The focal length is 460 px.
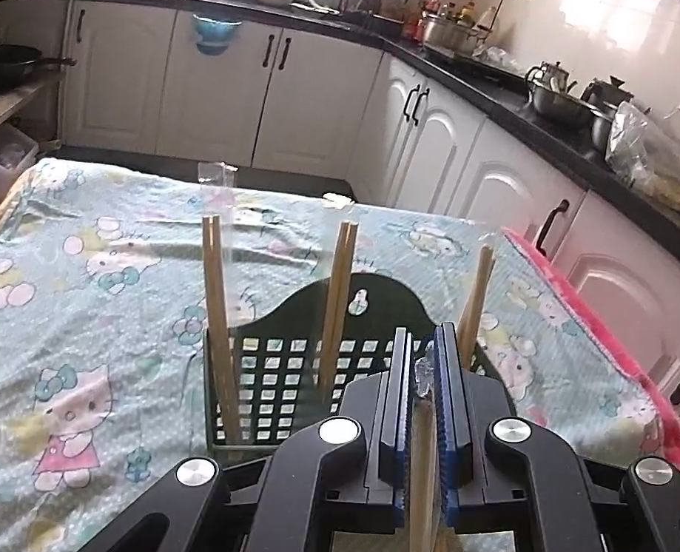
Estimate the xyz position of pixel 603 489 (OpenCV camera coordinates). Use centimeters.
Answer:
(4.4, 3.9, 6.4)

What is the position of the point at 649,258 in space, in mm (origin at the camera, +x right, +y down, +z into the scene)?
(460, -19, 571)

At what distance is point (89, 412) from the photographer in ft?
0.985

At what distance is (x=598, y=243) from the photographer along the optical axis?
67.3cm

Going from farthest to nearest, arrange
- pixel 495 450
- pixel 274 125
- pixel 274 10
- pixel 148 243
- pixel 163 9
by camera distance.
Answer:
pixel 274 125 > pixel 274 10 > pixel 163 9 > pixel 148 243 > pixel 495 450

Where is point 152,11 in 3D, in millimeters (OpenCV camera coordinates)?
(-722, -921, 1356)

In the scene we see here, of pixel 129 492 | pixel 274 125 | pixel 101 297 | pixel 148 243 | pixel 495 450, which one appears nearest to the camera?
pixel 495 450

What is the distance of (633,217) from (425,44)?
115.1cm

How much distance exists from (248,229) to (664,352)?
606mm

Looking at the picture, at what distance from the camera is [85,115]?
1.525m

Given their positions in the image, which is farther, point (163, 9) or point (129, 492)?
point (163, 9)

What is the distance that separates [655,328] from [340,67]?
148.3 cm

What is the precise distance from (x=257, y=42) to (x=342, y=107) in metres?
0.443

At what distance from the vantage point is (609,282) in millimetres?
649

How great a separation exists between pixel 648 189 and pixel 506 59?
4.168 ft

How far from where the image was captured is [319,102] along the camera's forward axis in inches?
67.54

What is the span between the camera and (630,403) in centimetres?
43.5

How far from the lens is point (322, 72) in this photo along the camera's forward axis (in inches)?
64.69

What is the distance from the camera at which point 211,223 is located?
0.235 metres

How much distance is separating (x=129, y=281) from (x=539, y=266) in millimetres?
584

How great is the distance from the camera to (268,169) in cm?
186.7

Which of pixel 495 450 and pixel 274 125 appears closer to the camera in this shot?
pixel 495 450

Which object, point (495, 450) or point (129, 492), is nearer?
point (495, 450)
